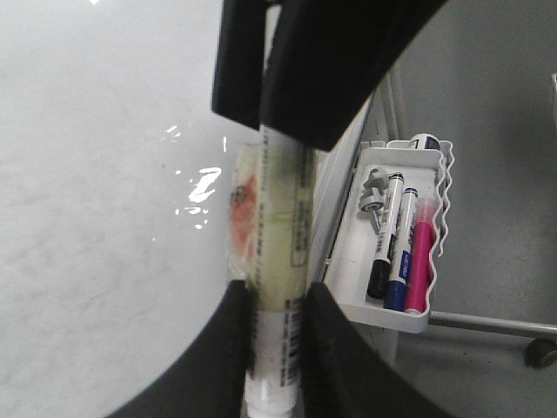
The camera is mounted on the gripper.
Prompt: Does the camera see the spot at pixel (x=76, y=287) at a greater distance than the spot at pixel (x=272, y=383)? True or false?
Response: True

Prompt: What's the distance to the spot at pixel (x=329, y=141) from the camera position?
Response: The camera is 9.8 centimetres from the spot at pixel (x=329, y=141).

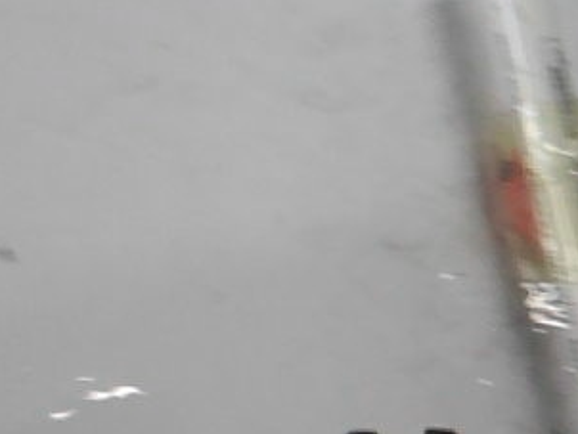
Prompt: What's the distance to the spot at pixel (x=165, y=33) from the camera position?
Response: The camera is 20.8 centimetres from the spot at pixel (x=165, y=33).

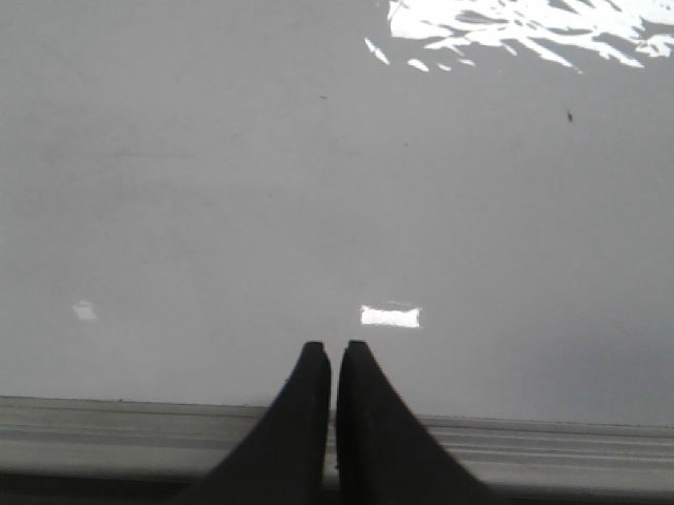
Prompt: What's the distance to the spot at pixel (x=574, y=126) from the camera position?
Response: The camera is 16.6 centimetres from the spot at pixel (x=574, y=126).

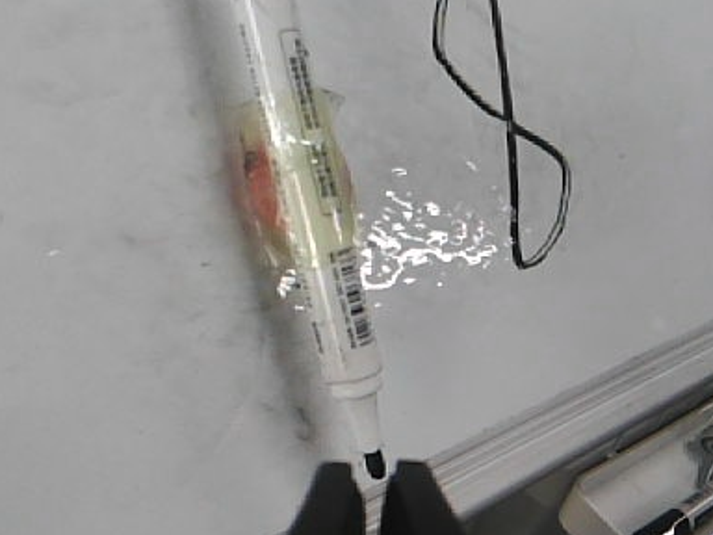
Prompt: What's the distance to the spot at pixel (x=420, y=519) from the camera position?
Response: The camera is 9.5 centimetres from the spot at pixel (x=420, y=519).

